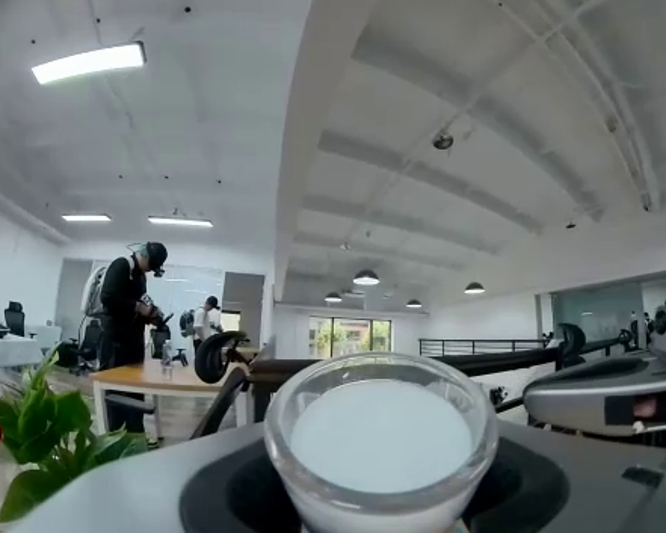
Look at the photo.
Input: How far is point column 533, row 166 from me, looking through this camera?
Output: 2.90 m.
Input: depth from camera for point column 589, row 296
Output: 3.87 m.
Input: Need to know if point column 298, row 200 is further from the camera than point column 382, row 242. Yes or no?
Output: No.
